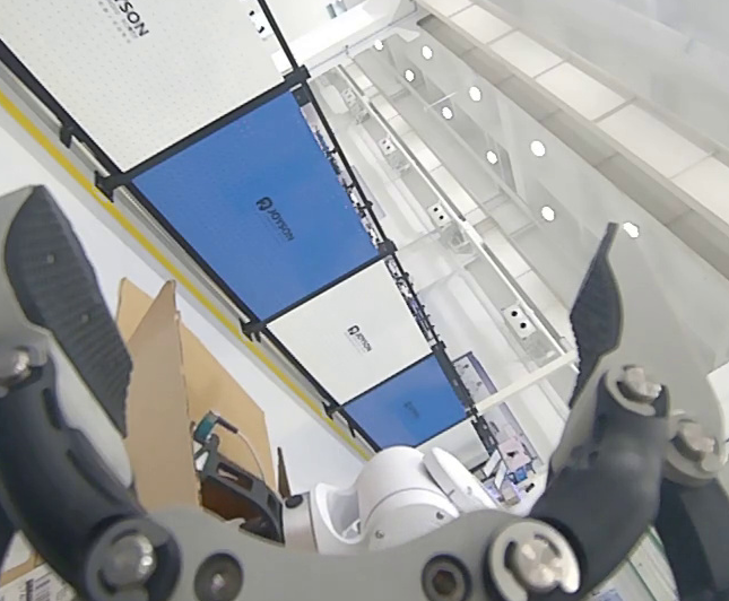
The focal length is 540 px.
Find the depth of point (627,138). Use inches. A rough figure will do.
287
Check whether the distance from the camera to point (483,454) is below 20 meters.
yes
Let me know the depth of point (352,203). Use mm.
3299
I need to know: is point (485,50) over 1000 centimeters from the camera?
no
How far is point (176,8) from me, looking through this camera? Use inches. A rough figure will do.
83
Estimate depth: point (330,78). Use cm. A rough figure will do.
982
